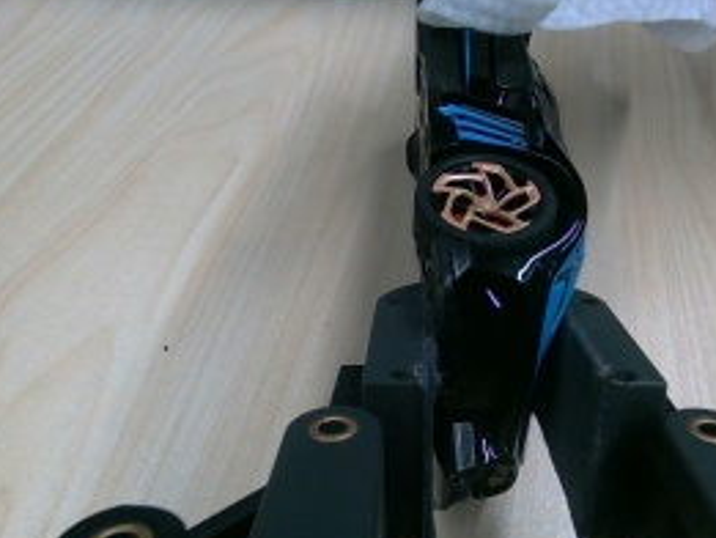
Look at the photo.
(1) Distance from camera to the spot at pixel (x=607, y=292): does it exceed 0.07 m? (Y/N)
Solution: Y.
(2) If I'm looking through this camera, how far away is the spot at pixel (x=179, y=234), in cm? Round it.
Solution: 18 cm.
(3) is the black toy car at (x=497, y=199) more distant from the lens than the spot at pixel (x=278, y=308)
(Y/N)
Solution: N.
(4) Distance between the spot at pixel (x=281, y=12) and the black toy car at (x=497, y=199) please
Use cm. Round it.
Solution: 22 cm.
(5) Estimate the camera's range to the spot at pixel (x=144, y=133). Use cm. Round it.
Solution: 21 cm.
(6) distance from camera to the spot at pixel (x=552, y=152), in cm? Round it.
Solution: 8 cm.
